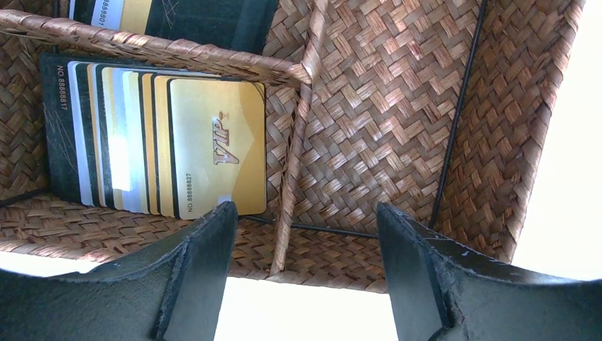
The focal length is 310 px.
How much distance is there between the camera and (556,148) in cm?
22.2

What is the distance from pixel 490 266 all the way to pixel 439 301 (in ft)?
0.053

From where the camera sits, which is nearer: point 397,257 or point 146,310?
point 146,310

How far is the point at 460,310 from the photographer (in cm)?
7.0

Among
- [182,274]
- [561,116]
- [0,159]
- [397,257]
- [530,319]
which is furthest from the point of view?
[561,116]

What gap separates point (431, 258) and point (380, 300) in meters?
0.163

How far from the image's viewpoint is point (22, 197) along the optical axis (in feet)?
0.680

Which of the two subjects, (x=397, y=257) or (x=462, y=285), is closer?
(x=462, y=285)

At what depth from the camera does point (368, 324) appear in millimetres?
234

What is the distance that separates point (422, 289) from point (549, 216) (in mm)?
204

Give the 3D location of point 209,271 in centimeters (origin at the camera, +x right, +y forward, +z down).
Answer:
(-3.4, 10.7, 3.5)

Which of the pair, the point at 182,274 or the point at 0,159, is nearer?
the point at 182,274

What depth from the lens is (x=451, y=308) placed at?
7.4cm

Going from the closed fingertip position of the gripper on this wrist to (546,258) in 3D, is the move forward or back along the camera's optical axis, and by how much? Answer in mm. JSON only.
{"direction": "forward", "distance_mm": 87}

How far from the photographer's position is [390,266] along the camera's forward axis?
0.125m

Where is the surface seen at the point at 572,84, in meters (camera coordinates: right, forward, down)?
(0.189, 0.215, -0.061)

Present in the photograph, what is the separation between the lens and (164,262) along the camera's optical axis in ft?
0.257

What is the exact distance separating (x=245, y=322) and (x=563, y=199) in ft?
0.837

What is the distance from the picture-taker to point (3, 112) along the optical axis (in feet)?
0.611

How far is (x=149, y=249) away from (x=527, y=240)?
0.854 feet

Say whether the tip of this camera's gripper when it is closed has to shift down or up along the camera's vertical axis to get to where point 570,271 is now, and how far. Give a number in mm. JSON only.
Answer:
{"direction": "down", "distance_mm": 61}

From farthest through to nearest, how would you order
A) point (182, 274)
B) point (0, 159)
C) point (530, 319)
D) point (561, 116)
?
point (561, 116) → point (0, 159) → point (182, 274) → point (530, 319)

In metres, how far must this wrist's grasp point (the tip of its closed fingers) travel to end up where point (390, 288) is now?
0.051

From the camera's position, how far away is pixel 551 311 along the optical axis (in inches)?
1.88

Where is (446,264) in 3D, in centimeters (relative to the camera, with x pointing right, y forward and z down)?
(3.6, 7.8, 2.4)

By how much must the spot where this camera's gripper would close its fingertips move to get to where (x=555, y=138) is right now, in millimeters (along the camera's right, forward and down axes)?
(182, 71, -42)
